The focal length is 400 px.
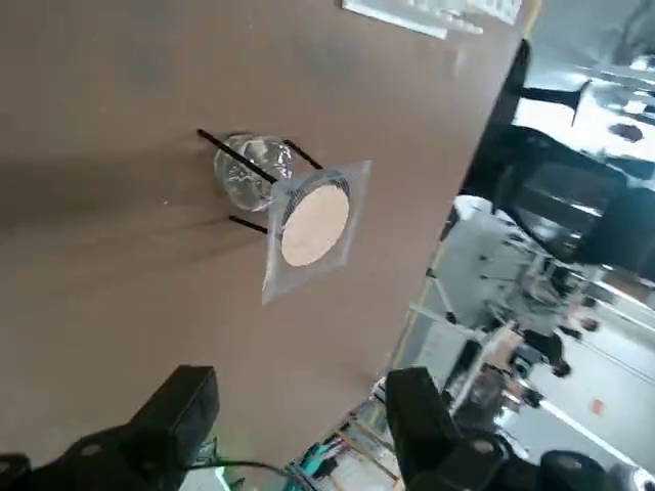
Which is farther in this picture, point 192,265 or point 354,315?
point 354,315

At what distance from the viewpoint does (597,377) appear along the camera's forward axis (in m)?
5.39

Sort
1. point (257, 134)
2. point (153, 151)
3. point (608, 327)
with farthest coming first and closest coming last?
point (608, 327), point (257, 134), point (153, 151)

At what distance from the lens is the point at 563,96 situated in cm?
157.2

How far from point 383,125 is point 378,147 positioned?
0.111 feet

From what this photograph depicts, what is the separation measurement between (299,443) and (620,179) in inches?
63.29

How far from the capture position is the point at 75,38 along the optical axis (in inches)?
10.93

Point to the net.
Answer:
(313, 219)

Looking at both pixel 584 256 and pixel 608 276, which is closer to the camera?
pixel 584 256

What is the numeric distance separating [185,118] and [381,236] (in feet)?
1.49

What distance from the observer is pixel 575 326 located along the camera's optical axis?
574.1cm

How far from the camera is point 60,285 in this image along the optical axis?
1.165 feet

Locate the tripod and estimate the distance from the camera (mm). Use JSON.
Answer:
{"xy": [242, 158], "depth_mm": 359}

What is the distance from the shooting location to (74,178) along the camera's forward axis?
0.32m

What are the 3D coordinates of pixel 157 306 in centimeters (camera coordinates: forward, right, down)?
(44.4, -19.5, 6.4)

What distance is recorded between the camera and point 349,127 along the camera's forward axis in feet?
1.73

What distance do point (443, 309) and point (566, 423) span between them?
2.90 metres

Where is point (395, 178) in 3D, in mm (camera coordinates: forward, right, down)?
(677, 111, -122)

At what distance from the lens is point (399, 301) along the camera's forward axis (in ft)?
3.18
